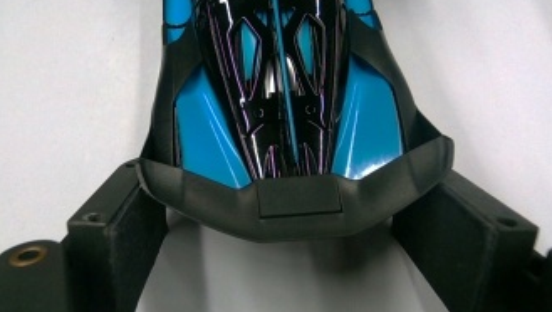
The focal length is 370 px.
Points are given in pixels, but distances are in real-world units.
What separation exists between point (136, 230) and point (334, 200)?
3.9 cm

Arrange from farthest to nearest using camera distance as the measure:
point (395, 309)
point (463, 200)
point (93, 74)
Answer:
point (93, 74) → point (395, 309) → point (463, 200)

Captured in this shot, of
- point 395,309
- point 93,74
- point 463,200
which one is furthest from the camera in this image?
point 93,74

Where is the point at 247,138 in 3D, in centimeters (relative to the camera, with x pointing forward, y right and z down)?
(7.6, -0.6, -0.4)

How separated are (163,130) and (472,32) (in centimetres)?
11.8

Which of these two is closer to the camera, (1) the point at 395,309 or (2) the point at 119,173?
(2) the point at 119,173

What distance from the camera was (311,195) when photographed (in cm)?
6.6

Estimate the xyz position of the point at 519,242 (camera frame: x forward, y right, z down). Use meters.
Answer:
(0.066, 0.041, 0.015)

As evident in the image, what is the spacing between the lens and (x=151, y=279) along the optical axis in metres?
0.098

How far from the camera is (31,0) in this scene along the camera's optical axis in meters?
0.130

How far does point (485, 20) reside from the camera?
0.139 m

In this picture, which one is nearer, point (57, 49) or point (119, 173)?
point (119, 173)

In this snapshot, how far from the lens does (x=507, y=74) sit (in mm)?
130

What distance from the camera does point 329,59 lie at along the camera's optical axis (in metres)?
0.083

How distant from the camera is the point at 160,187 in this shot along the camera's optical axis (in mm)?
68

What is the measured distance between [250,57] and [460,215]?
2.09 inches

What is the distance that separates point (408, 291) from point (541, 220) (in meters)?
0.045

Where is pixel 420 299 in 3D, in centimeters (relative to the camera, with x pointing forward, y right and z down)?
(10.1, 3.8, 3.8)

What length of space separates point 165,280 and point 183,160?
0.043 metres

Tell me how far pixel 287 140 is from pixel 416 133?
29 mm

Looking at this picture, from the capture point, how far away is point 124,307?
0.222ft

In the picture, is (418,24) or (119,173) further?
(418,24)

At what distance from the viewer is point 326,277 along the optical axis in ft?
0.334
